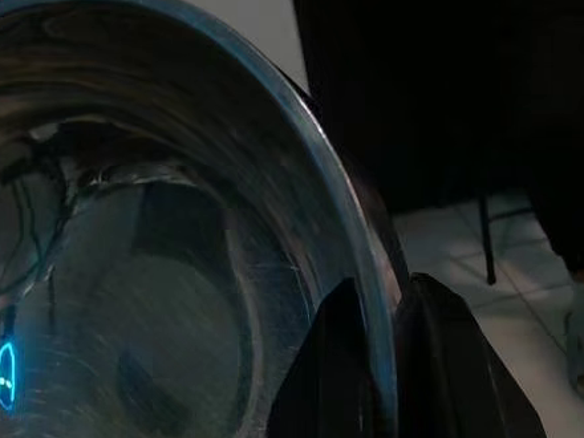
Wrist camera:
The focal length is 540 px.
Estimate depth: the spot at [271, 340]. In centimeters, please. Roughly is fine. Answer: From the lens, the spot at [271, 340] is about 12 cm away.
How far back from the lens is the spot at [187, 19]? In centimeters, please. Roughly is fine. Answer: The distance between the lens and the spot at [187, 19] is 9 cm.
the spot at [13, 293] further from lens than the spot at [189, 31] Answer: Yes
